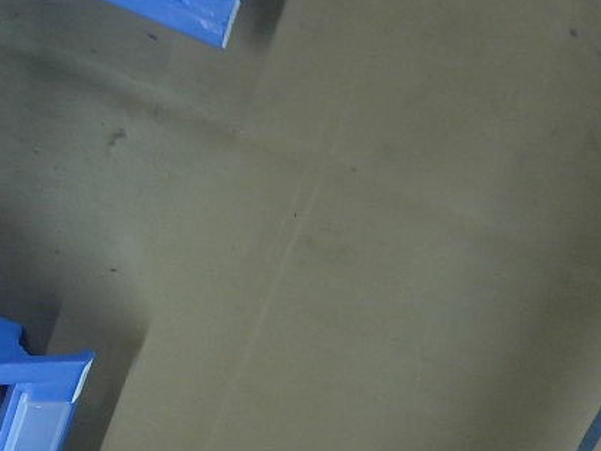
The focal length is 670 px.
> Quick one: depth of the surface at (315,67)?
39.5 cm.
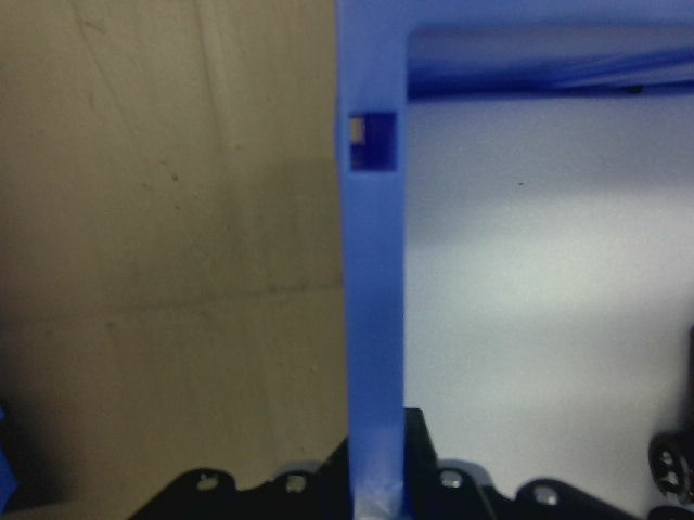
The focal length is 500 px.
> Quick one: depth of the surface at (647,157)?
27.1 cm.
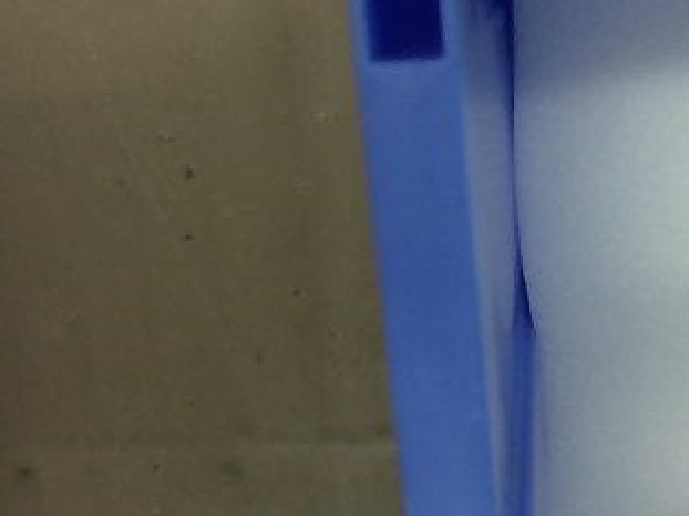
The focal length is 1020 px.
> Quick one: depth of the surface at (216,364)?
27.6 cm.
